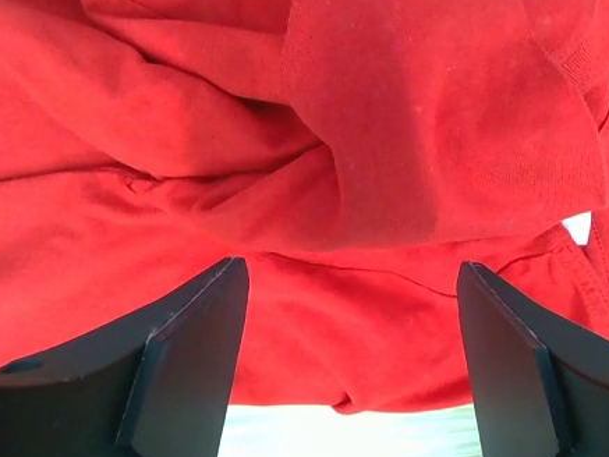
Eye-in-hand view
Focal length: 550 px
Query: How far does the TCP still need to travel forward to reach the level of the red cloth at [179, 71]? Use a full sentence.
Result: Projected onto the approach axis, the distance from the fingertips to the red cloth at [179, 71] comes to 72 millimetres.
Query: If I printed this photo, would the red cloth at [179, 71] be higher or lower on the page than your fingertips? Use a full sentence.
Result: In the photo, the red cloth at [179, 71] appears higher than the fingertips.
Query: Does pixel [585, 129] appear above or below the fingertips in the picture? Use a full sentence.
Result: Pixel [585, 129] appears above the fingertips in the picture.
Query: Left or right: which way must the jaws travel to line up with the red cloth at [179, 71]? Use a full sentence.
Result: Relative to the end effector, the red cloth at [179, 71] falls on the left.
